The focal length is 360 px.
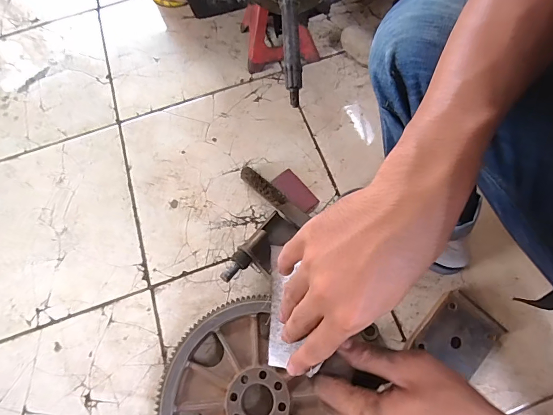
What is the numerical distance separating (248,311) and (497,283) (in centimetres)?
45.1

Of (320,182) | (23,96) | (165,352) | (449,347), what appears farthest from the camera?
(23,96)

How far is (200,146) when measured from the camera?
814mm

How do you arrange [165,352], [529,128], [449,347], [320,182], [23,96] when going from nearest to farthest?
[529,128] < [449,347] < [165,352] < [320,182] < [23,96]

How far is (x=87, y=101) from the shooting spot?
88.7 centimetres

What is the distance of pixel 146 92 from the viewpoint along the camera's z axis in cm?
88.4

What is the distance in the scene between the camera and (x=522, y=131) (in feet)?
1.013

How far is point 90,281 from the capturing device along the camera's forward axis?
71.6cm

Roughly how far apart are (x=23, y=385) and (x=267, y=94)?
0.737m

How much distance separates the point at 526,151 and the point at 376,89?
0.153 m

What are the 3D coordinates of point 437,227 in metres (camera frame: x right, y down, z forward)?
(0.092, 0.012, 0.198)

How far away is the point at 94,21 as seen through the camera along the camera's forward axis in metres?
0.988

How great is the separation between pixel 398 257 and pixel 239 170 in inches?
23.71

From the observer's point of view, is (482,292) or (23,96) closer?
(482,292)

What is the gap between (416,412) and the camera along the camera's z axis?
21.6 centimetres

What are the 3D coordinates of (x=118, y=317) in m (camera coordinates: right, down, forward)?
(-0.289, 0.203, 0.685)

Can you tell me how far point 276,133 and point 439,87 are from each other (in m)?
0.602

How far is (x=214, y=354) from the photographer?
64.3cm

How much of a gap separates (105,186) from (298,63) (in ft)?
1.606

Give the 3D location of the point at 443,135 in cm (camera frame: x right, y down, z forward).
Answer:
(9.8, -4.2, 20.5)

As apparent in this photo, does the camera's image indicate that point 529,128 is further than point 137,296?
No

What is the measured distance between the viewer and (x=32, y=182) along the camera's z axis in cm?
81.0
